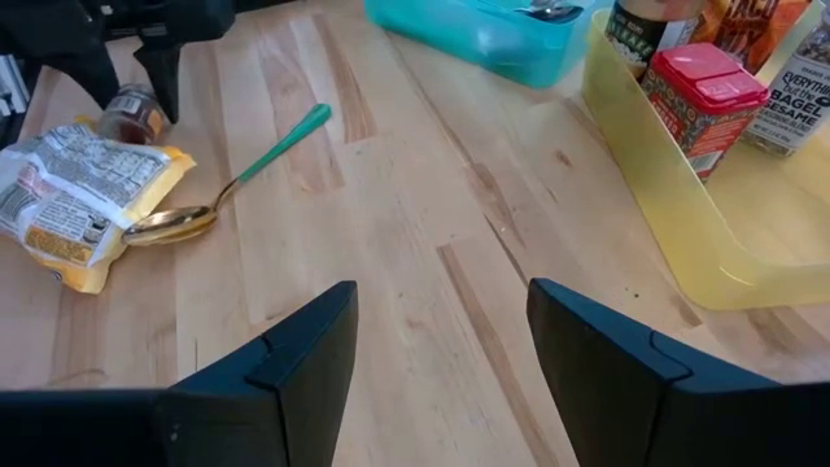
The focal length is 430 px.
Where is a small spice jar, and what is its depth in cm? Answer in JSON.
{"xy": [707, 96], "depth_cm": 25.8}
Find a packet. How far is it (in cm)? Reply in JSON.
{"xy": [94, 182], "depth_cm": 29.6}
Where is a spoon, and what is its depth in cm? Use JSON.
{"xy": [171, 226], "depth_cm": 29.8}
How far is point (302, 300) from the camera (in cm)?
28.0
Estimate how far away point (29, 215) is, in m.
0.278
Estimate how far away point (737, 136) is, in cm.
28.2
